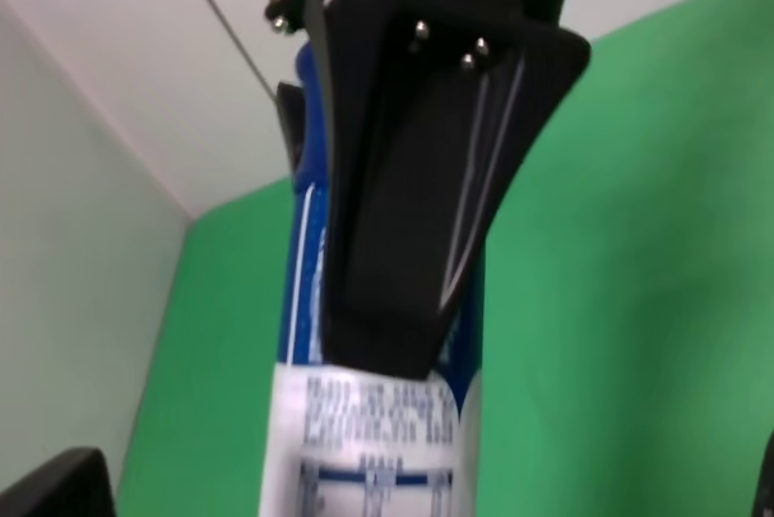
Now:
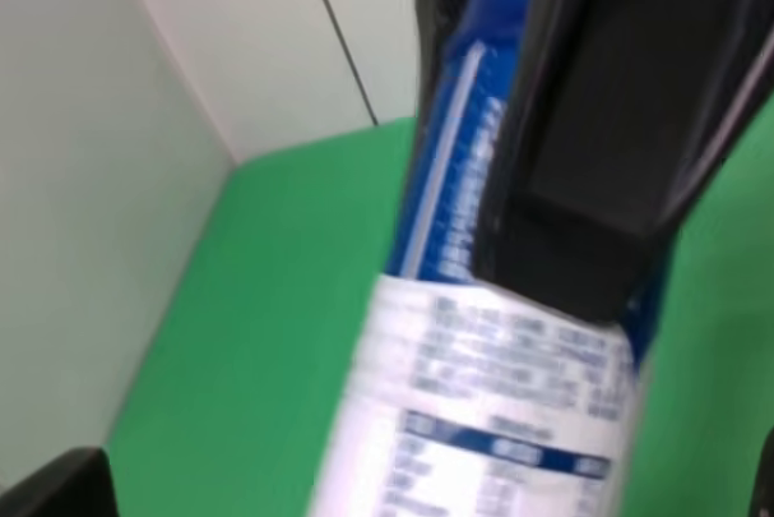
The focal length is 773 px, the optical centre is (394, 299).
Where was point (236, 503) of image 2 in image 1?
out of view
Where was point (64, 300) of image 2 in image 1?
[52, 376]
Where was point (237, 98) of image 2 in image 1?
[182, 160]
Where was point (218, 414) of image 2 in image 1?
[208, 456]
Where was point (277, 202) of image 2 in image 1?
[234, 251]
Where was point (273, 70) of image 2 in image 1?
[211, 130]
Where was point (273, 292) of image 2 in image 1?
[242, 336]
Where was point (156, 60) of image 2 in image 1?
[100, 139]
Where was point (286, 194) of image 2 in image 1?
[241, 242]
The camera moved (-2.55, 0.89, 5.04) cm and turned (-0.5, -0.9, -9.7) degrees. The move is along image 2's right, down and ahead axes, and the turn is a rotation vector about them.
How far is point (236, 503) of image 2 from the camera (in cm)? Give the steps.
In image 1: out of view, so can't triangulate
Estimated depth ≈ 43.9 cm
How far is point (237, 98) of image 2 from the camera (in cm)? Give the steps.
In image 1: (182, 160)
Lens distortion: small
Without the rotation = (182, 160) rotated by (0.5, 0.9, 9.7) degrees = (221, 121)
Disparity in y = 121 - 98 = 23 px
Pixels from centre = 121 - 299 = -178 px
Depth = (focal length * move down - pixels from centre * move ahead) / disparity = (773 * 0.89 - (-178) * 5.04) / 23 = (687.97 - (-897.12)) / 23 = 1585.09 / 23 = 68.9 cm
